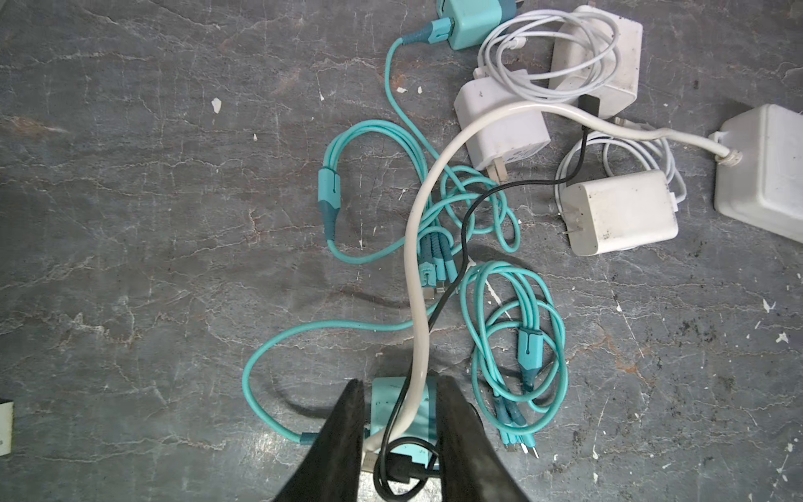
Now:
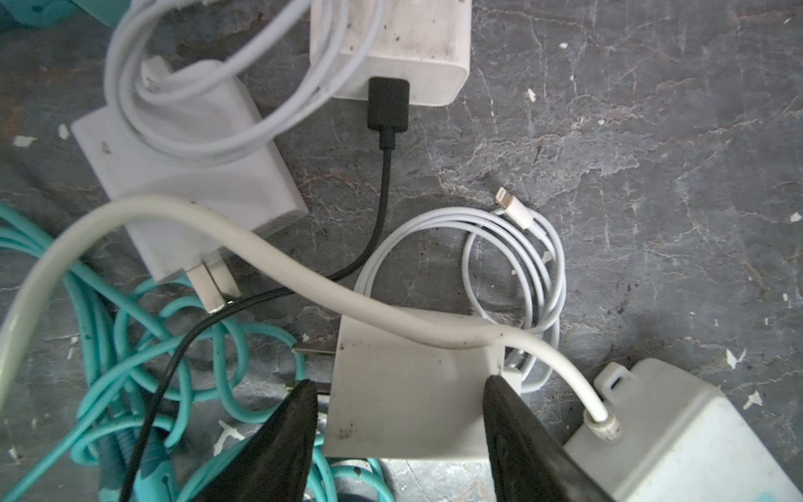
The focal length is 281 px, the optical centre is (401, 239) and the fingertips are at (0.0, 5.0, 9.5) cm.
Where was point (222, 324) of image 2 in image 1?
[499, 193]
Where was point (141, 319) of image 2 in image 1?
[455, 179]
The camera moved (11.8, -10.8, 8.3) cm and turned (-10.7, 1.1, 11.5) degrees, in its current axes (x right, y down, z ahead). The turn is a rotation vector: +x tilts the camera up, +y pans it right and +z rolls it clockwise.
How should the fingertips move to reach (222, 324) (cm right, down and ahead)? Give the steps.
In image 1: (499, 193)
Lens distortion: small
Corrected for the turn = (499, 193) rotated by (10.7, -1.1, -11.5) degrees = (481, 118)
Shift in x = 481 - 222 = 259 px
Pixels from centre = 481 - 401 = 80 px
Depth = (focal length * move right - pixels from centre * move ahead) / shift = (281 * 11.8 - 80 * 8.3) / 259 = (3315.8 - 664) / 259 = 2651.8 / 259 = 10.2 cm
Right of the camera: about -6.5 cm
Down from the camera: about 2.9 cm
Offset = (right, down, depth) - fingertips = (-6.5, 2.9, 10.2) - (0.0, 5.0, 9.5) = (-6.5, -2.1, 0.7) cm
Would closing now pinch that exact spot? no
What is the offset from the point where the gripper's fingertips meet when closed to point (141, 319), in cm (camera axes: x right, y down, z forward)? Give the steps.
In image 1: (455, 179)
Lens distortion: small
Corrected for the turn = (455, 179) rotated by (10.7, -1.1, -11.5) degrees = (433, 112)
Shift in x = 433 - 141 = 292 px
Pixels from centre = 433 - 401 = 32 px
Depth = (focal length * move right - pixels from centre * move ahead) / shift = (281 * 11.8 - 32 * 8.3) / 292 = (3315.8 - 265.6) / 292 = 3050.2 / 292 = 10.4 cm
Right of the camera: about -9.6 cm
Down from the camera: about 2.8 cm
Offset = (right, down, depth) - fingertips = (-9.6, 2.8, 10.4) - (0.0, 5.0, 9.5) = (-9.6, -2.2, 0.9) cm
Would closing now pinch that exact spot? no
